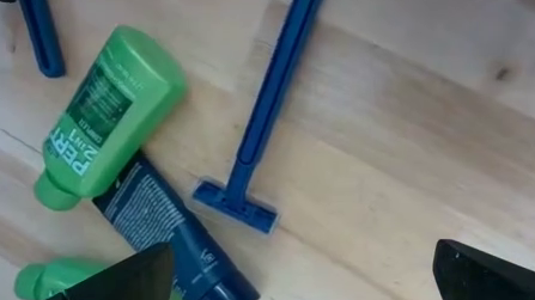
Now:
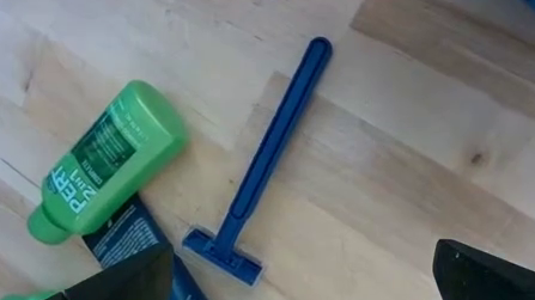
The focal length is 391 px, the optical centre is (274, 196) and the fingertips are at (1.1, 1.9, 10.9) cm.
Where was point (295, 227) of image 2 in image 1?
[307, 169]
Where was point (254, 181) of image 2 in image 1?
[259, 124]
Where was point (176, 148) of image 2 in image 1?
[175, 96]
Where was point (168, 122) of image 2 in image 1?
[162, 68]
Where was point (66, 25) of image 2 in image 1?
out of view
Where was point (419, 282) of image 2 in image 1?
[445, 216]
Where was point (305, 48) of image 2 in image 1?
out of view
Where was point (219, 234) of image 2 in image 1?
[229, 184]
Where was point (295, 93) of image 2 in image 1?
[295, 20]
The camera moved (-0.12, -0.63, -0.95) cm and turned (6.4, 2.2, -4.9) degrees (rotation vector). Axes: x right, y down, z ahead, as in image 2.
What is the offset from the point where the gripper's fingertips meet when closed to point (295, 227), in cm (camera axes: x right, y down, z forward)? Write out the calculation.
Match in image 1: (307, 169)
Lens distortion: small
Without the rotation = (307, 169) rotated by (-6.4, -2.2, 4.9) degrees = (292, 215)
Shift in y = 215 − 227 = -12 px
Pixels from centre = 215 − 196 = 19 px
Depth = (focal length × move down − pixels from centre × move ahead) / shift = (391 × (-0.63) − 19 × (-0.95)) / (-12) = (-246.33 − (-18.05)) / (-12) = -228.28 / (-12) = 19.0 cm
Right of the camera = (x − centre x) × depth / focal length = (295 − 274) × 19.0 / 391 = 1.0 cm
Down from the camera = (y − centre y) × depth / focal length = (227 − 196) × 19.0 / 391 = 1.5 cm
Offset = (right, down, depth) − fingertips = (1.0, 1.5, 19.0) − (1.1, 1.9, 10.9) = (-0.1, -0.4, 8.1) cm
Between the fingers? no
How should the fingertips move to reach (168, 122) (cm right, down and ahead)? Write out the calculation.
Match in image 1: (162, 68)
Lens distortion: small
Without the rotation = (162, 68) rotated by (-6.4, -2.2, 4.9) degrees = (159, 104)
Shift in y = 104 − 122 = -18 px
Pixels from centre = 104 − 196 = -92 px
Depth = (focal length × move down − pixels from centre × move ahead) / shift = (391 × (-0.63) − (-92) × (-0.95)) / (-18) = (-246.33 − 87.4) / (-18) = -333.73 / (-18) = 18.5 cm
Right of the camera = (x − centre x) × depth / focal length = (168 − 274) × 18.5 / 391 = -5.0 cm
Down from the camera = (y − centre y) × depth / focal length = (122 − 196) × 18.5 / 391 = -3.5 cm
Offset = (right, down, depth) − fingertips = (-5.0, -3.5, 18.5) − (1.1, 1.9, 10.9) = (-6.1, -5.4, 7.6) cm
Between the fingers? no
